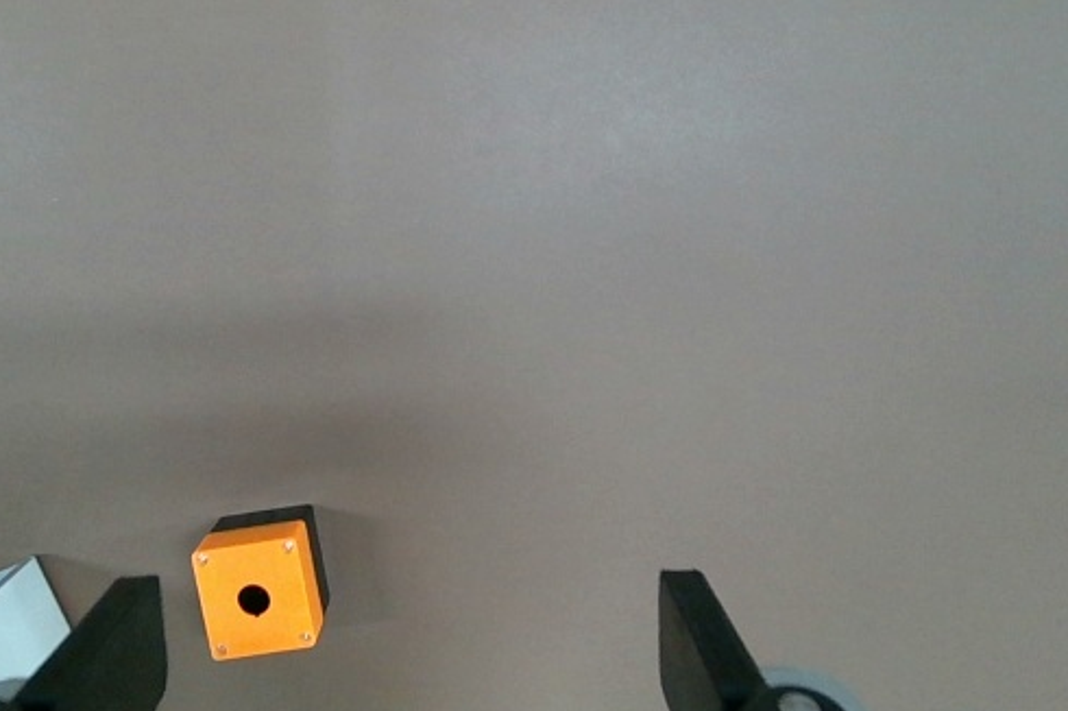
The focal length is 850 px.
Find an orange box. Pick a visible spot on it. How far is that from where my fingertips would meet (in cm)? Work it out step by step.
Where the fingertips would meet: pixel (412, 585), depth: about 16.4 cm
Orange box: pixel (260, 581), depth: about 56.5 cm
Ahead = object depth - fingertip depth = 56.5 - 16.4 = 40.1 cm
Right of the fingertips: about -12.8 cm
Down from the fingertips: about 14.4 cm
Distance = sqrt(ahead^2 + right^2 + down^2) = sqrt(40.1^2 + (-12.8)^2 + 14.4^2) = 44.5 cm
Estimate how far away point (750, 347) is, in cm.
60.8
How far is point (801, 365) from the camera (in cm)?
60.9
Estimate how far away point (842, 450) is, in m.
0.616
